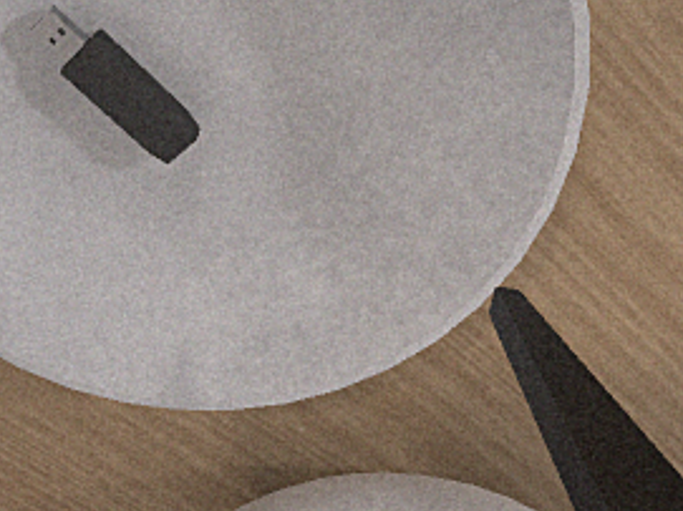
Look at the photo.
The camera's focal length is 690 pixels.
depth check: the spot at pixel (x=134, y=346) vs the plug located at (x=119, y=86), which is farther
spot at pixel (x=134, y=346)
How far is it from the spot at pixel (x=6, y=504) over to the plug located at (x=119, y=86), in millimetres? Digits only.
197
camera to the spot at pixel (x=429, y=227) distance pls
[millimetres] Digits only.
190
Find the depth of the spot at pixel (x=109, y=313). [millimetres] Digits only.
198
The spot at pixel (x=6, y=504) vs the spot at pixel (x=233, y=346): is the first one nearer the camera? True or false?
false
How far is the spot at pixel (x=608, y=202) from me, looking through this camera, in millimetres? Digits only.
218
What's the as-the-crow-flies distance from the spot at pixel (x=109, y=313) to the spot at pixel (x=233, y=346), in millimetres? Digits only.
37
